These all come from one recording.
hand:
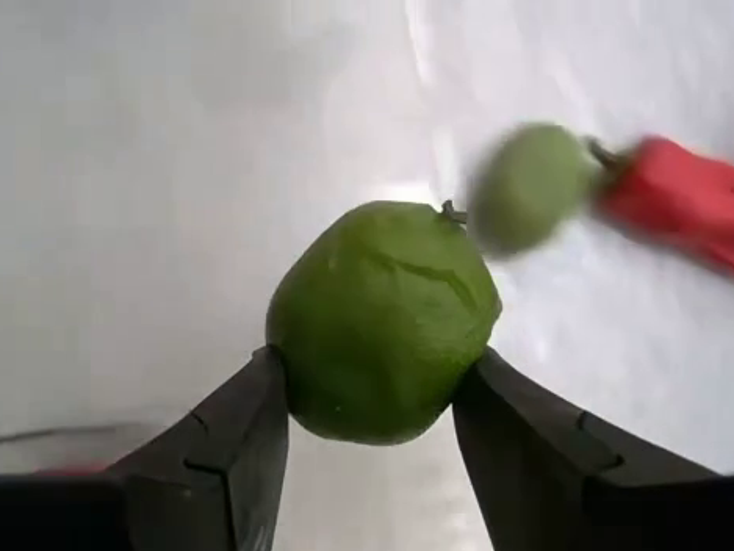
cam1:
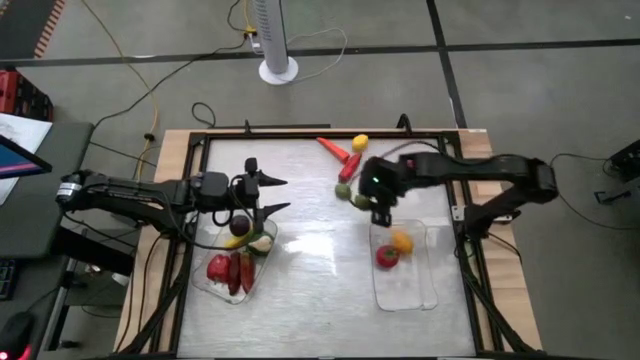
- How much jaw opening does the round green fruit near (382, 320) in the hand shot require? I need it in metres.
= 0.052
